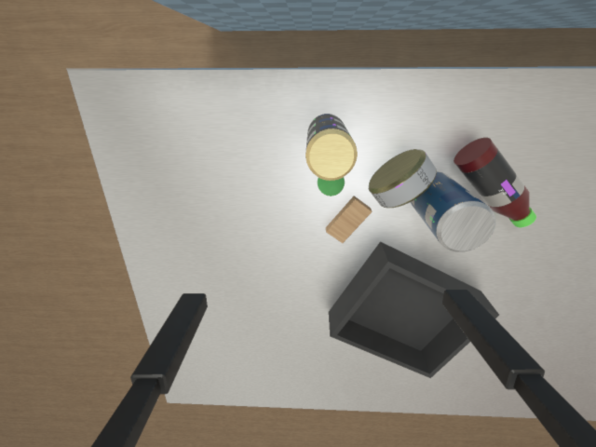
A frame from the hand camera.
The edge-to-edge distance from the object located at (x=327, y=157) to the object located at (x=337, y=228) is 76 mm.
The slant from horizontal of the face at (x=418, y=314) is 0 degrees.
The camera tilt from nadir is 26 degrees.
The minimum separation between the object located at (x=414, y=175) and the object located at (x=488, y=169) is 35 mm.
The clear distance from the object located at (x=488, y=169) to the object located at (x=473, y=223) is 13 mm.
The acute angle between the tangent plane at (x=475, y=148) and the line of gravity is 0 degrees.
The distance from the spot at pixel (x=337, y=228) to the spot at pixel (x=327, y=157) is 184 mm.
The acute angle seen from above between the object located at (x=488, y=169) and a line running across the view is 45 degrees.
